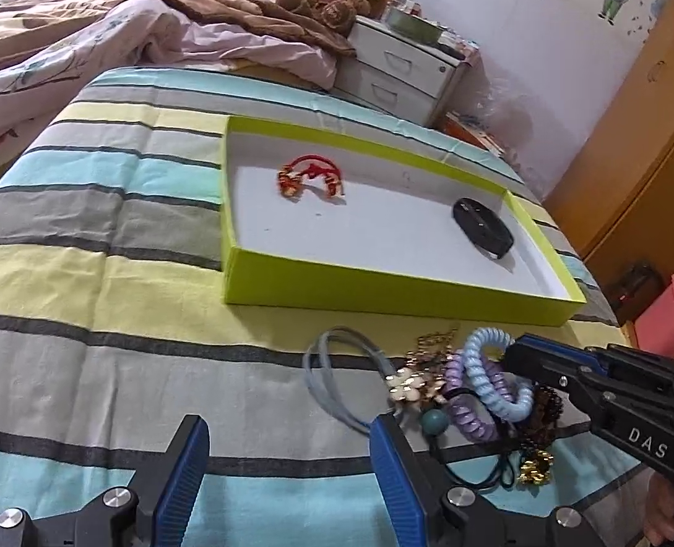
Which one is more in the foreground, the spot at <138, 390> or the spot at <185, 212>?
the spot at <138, 390>
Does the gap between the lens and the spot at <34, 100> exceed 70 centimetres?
no
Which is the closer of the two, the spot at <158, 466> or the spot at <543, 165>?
the spot at <158, 466>
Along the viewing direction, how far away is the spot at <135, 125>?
25.9 centimetres
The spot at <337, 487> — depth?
13.1 centimetres
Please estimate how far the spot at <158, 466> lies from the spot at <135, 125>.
27.5 centimetres
